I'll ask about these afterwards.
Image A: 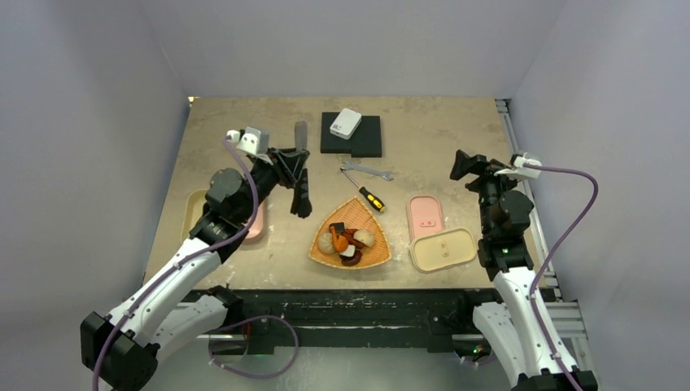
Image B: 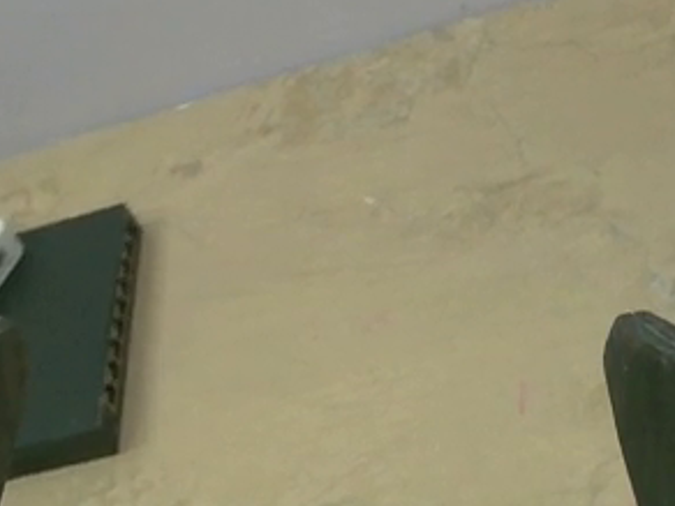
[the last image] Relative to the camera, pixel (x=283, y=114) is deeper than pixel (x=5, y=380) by 50.8 cm.
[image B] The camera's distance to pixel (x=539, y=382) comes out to 46.1 cm.
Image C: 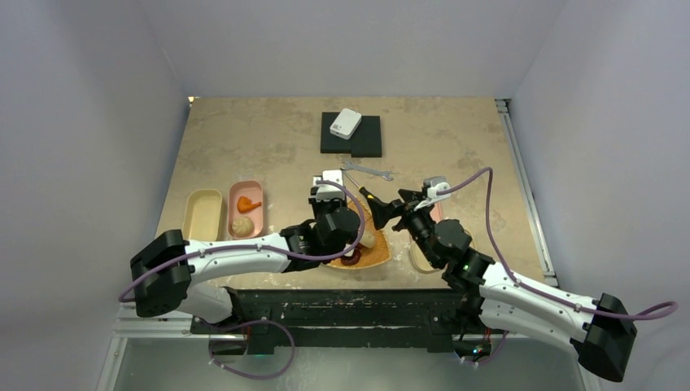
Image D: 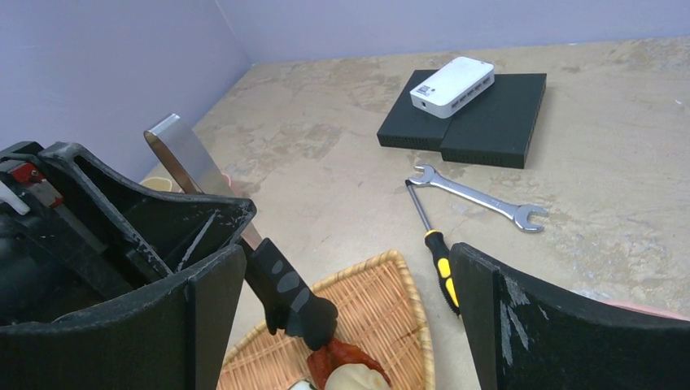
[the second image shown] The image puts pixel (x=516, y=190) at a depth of 54.1 cm.
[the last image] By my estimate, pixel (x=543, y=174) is 40.4 cm from the camera.
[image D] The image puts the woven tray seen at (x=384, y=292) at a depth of 34.8 cm.
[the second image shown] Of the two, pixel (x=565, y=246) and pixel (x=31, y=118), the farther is pixel (x=31, y=118).
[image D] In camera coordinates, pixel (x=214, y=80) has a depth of 83.1 cm.
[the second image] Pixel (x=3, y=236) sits 57.7 cm from the camera.
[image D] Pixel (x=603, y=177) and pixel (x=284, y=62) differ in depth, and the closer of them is pixel (x=603, y=177).
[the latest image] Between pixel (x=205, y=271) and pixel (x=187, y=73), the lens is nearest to pixel (x=205, y=271).
